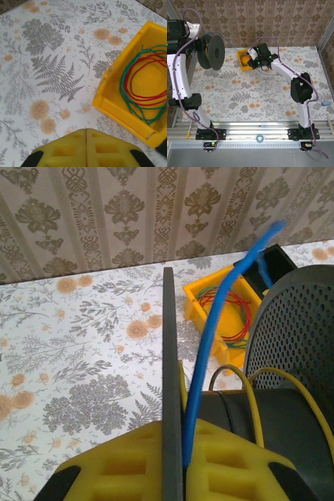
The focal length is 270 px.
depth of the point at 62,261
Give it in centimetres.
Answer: Approx. 55 cm
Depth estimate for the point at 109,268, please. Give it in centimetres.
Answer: Approx. 60 cm
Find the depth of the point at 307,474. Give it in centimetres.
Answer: Approx. 10 cm
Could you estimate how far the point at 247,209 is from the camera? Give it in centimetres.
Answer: Approx. 53 cm
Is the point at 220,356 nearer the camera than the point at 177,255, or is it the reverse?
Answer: The point at 220,356
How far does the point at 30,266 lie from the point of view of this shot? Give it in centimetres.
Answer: Approx. 54 cm
